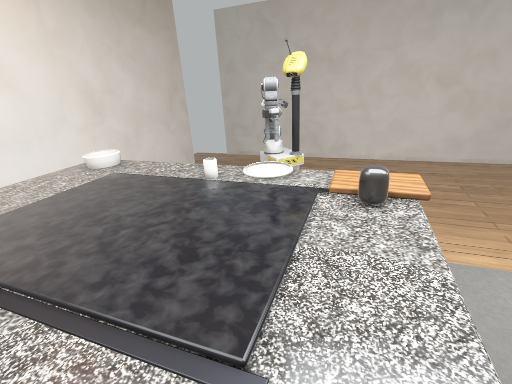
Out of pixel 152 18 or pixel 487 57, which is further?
pixel 487 57

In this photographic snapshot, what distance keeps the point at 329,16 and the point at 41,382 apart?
528.5 centimetres

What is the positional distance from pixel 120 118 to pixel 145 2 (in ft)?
4.423

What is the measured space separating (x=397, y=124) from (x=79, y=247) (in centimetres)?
498.4

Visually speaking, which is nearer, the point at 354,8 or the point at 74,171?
the point at 74,171

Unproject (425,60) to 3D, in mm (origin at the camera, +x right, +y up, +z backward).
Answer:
(2614, 2028, -4149)

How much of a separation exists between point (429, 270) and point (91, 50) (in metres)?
2.979

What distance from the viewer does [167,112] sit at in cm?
343.1

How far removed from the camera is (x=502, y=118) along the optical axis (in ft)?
13.375

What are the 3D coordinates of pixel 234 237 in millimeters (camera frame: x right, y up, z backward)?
(-63, -133, -786)

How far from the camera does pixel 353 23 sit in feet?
14.105

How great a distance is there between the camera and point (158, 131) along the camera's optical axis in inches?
130.16

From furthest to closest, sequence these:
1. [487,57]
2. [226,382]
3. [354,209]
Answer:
1. [487,57]
2. [354,209]
3. [226,382]

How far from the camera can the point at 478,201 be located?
3.078m

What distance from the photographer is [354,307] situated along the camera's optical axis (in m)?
0.542

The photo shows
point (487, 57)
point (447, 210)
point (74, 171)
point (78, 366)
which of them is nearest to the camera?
point (78, 366)

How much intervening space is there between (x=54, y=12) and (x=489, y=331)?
3.680 meters

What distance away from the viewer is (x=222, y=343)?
462 millimetres

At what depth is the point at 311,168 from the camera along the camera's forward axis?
4.615 metres

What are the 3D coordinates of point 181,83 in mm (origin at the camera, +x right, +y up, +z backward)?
(-1010, 1470, -3646)

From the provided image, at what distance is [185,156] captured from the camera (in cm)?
386.4

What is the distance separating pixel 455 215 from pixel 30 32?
4.075 m

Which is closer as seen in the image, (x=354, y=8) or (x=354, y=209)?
(x=354, y=209)
